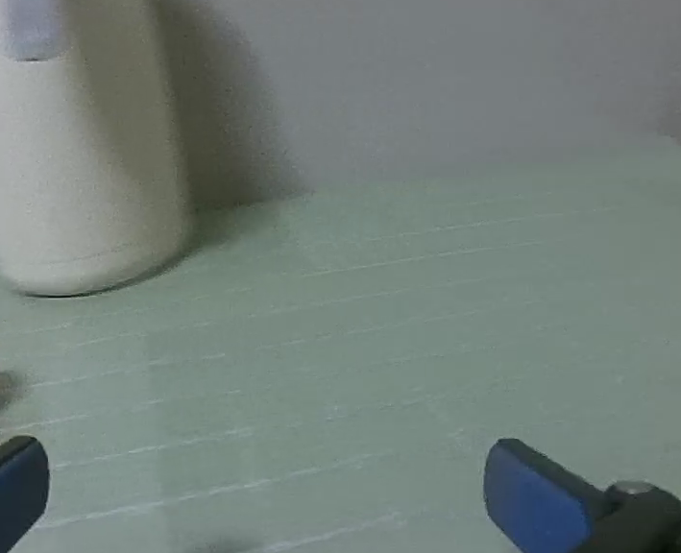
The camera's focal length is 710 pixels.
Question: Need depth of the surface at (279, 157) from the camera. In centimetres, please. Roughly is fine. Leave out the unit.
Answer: 53

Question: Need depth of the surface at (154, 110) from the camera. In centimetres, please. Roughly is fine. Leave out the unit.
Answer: 39

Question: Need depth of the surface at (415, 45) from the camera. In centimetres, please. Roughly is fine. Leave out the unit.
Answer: 53

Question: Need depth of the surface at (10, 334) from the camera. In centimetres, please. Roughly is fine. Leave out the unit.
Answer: 35

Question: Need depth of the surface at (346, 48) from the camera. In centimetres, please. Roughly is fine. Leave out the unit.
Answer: 52

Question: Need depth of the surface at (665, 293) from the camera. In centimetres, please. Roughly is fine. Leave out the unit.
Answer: 33

